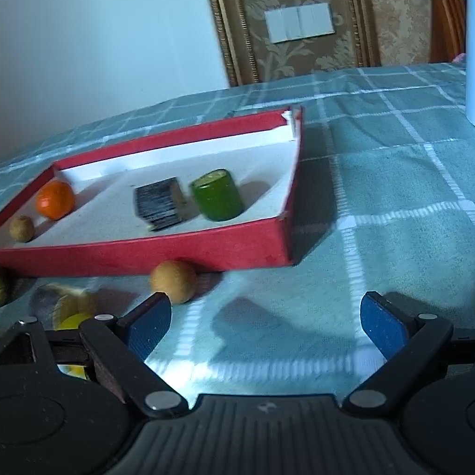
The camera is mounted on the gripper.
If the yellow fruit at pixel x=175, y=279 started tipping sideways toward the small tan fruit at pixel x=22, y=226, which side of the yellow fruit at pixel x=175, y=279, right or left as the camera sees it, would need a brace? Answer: left
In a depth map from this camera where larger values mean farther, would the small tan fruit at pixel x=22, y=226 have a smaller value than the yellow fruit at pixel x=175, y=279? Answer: no
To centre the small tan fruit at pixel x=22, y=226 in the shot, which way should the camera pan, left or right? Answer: left
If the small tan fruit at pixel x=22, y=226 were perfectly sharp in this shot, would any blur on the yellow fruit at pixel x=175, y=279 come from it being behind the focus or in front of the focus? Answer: in front of the focus
